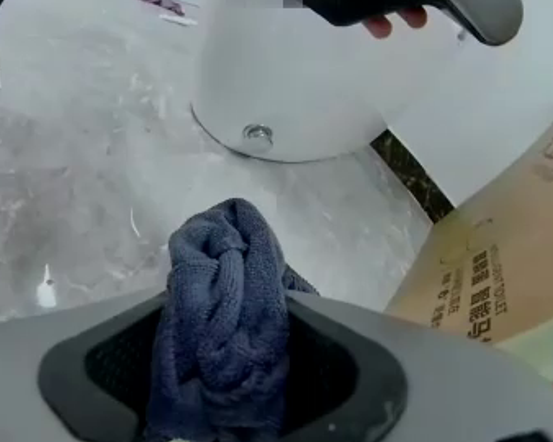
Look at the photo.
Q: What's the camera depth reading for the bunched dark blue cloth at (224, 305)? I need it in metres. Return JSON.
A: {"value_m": 0.089}
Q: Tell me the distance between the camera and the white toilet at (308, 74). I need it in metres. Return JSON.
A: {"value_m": 0.318}
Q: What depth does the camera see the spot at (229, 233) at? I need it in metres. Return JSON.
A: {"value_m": 0.104}
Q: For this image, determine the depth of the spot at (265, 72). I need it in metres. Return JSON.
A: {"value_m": 0.313}
